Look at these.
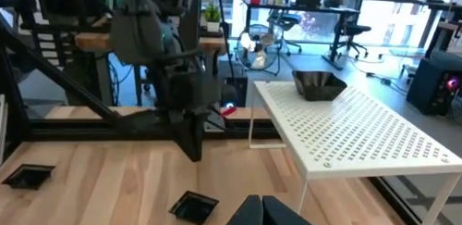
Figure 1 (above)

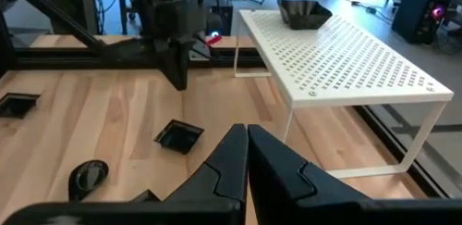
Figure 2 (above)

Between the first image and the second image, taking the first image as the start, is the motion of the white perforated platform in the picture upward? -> yes
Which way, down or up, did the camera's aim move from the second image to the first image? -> up
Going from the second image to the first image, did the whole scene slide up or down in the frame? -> down
